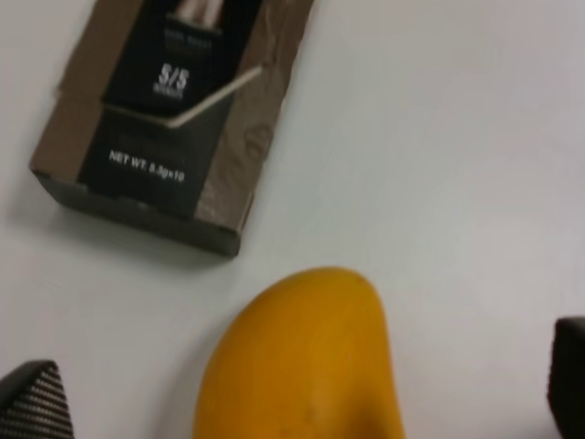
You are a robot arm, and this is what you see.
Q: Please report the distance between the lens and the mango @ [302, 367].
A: 5.4 inches.
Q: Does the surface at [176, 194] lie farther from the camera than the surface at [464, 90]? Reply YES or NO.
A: NO.
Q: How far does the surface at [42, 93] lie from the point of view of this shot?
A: 8.7 inches.
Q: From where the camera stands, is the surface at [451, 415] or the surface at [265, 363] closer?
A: The surface at [265, 363].
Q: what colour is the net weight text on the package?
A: White
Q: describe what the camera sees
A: A rounded yellow-orange object and a dark brown and black box sit on a pale surface, with dark gripper fingers at the lower left and right edges.
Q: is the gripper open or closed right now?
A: The gripper is open, with its fingers far apart at the left and right edges.
